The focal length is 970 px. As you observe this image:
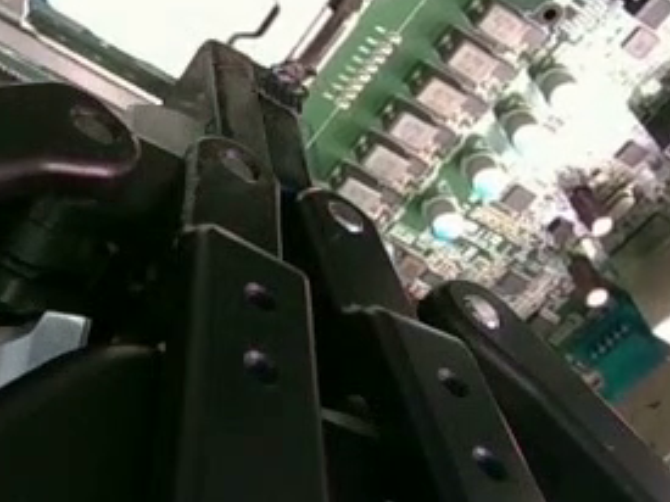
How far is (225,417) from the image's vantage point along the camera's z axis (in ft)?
0.25

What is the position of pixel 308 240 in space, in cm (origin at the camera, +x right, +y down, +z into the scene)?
(-0.4, -0.1, 12.0)

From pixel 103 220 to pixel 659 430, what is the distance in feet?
0.63

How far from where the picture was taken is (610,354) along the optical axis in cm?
27.3

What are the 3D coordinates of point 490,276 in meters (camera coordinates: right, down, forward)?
(0.039, 0.006, 0.262)

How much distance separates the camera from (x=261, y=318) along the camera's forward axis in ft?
0.30

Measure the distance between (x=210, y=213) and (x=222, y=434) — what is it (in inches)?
1.48

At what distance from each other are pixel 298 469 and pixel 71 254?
0.04 m

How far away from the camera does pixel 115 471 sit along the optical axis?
0.07m

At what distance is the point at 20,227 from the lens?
10.0cm

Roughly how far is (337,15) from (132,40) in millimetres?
45

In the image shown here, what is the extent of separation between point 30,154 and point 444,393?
47 millimetres

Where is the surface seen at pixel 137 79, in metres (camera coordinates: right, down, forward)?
(-0.045, -0.039, 0.213)

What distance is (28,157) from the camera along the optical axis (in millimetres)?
95

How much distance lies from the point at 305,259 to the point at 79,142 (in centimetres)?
3.1

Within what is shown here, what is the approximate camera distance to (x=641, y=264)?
25.4cm

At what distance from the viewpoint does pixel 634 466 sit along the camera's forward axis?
0.355ft

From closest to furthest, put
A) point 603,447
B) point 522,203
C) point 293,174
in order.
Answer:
point 603,447 < point 293,174 < point 522,203

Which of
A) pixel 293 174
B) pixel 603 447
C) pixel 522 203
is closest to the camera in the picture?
pixel 603 447

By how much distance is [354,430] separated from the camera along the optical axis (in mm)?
95

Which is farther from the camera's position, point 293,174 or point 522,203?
point 522,203

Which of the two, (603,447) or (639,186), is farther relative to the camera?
(639,186)
